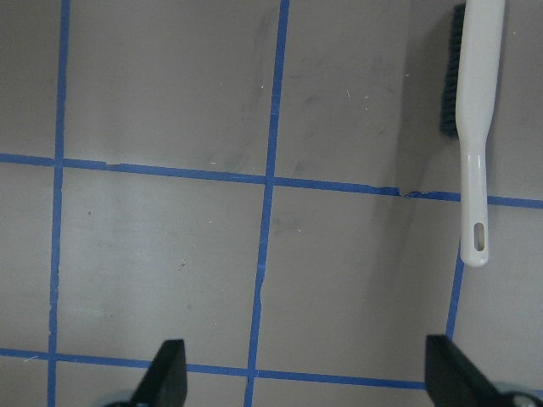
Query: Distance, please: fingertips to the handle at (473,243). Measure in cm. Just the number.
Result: 28.5
